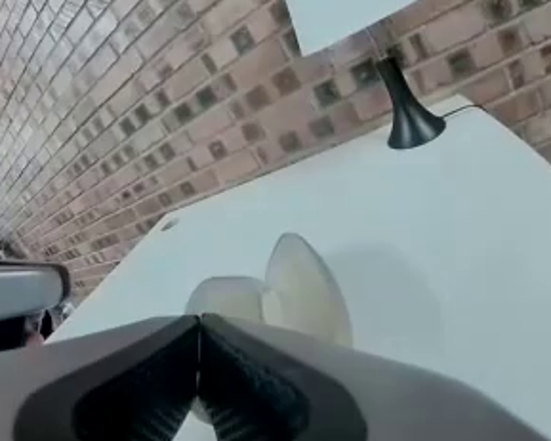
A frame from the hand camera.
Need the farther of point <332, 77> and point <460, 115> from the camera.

point <332, 77>

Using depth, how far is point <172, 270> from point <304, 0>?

approx. 48cm

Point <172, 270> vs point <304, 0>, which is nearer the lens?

point <304, 0>

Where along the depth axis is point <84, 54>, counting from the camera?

approx. 59cm

